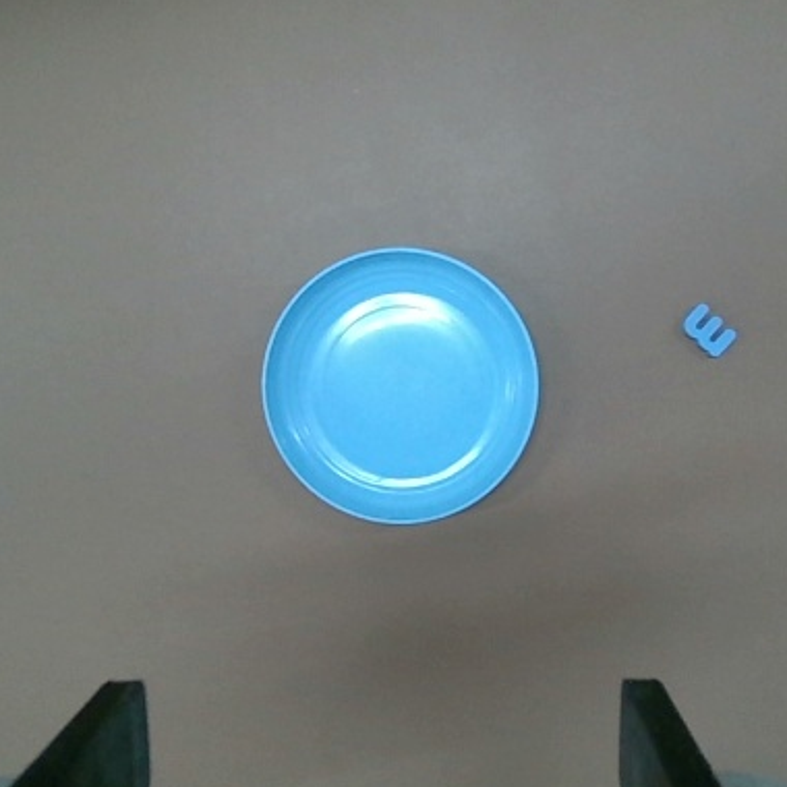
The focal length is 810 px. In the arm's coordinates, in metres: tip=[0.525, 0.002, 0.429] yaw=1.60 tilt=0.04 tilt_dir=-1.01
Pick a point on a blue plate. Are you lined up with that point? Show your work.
Blue plate: pixel (400, 386)
Where the gripper would land: (445, 415)
Error right in the picture ≈ -0.032 m
Error up in the picture ≈ 0.022 m
Picture right, in the arm's axes = (cos(yaw), sin(yaw)) = (cos(1.60), sin(1.60)) = (-0.029, 1.000)
Picture up, in the arm's axes = (-sin(yaw), cos(yaw)) = (-1.000, -0.029)
Move = error right × picture right + error up × picture up = -0.032 × (-0.029, 1.000) + 0.022 × (-1.000, -0.029) = (-0.021, -0.033) m
New position = tip + move = (0.525, 0.002) + (-0.021, -0.033) = (0.504, -0.031) m
Distance to move = √((-0.021)² + (-0.033)²) = 0.039 m
Lined up (within 0.02 m)? 0.039 ≥ 0.02, so no
